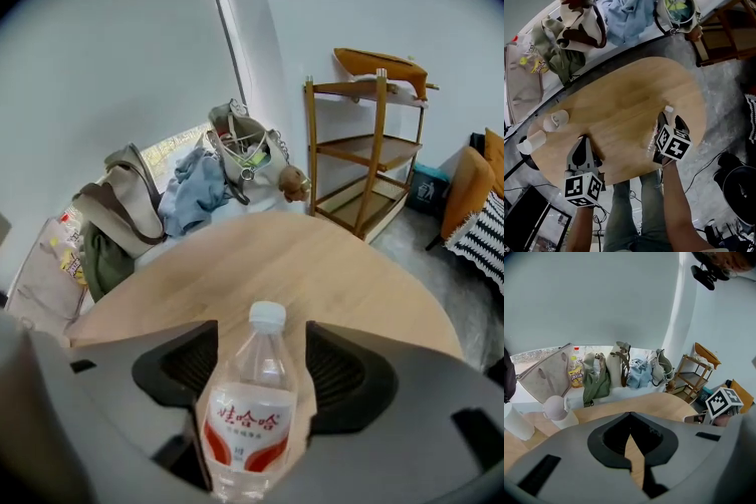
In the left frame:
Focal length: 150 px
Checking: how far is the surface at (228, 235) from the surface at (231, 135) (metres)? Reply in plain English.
The distance separating the surface at (228, 235) and the surface at (231, 135) is roughly 0.413 metres.
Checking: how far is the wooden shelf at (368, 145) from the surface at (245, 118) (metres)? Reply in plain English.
The distance separating the wooden shelf at (368, 145) and the surface at (245, 118) is roughly 0.555 metres.
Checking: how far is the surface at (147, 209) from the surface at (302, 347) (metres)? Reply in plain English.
The distance separating the surface at (147, 209) and the surface at (302, 347) is roughly 0.500 metres.
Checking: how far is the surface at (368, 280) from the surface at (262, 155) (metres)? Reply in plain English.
The distance separating the surface at (368, 280) and the surface at (262, 155) is roughly 0.472 metres.
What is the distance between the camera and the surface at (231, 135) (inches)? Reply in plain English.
In this image, the depth of the surface at (231, 135) is roughly 17.4 inches.
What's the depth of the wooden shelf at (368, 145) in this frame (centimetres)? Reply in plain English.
Relative to the camera, the wooden shelf at (368, 145) sits at a depth of 47.9 centimetres.
